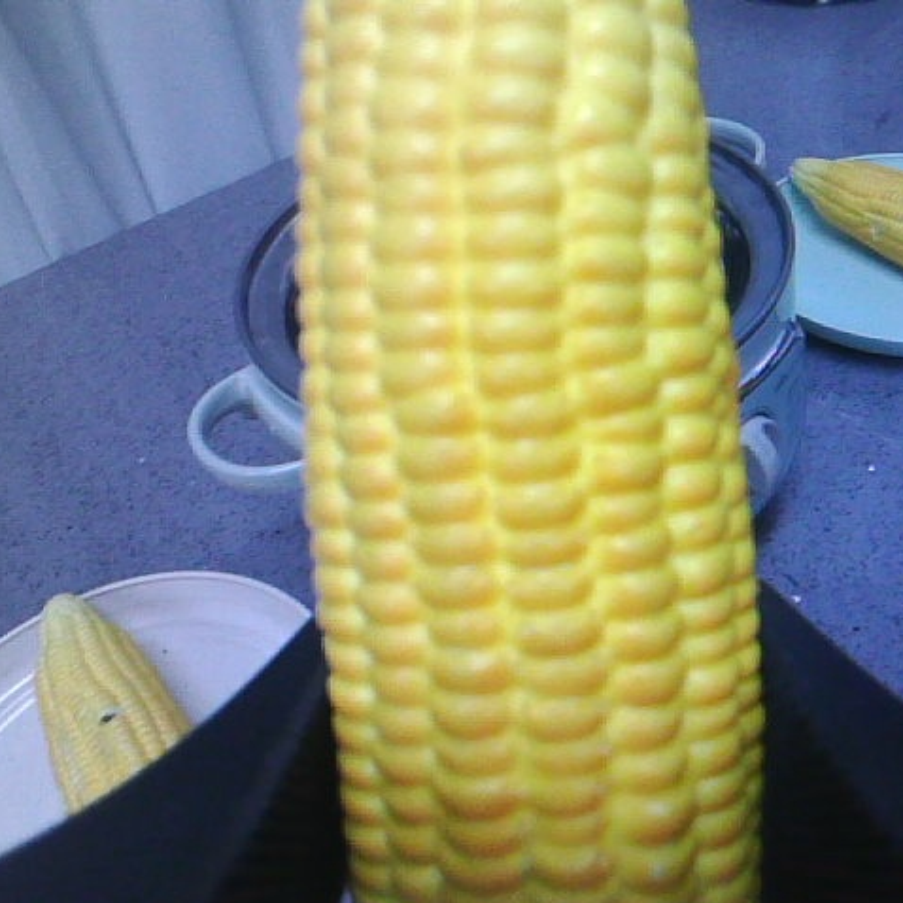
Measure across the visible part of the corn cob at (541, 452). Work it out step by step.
Physical size ≈ 4.5 cm
Edge pixels: (309, 466), (740, 441)
Apparent size = √((740 − 309)² + (466 − 441)²) = 432 px
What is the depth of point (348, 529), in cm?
9.4
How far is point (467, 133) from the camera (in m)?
0.085
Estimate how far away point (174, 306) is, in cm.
63.4
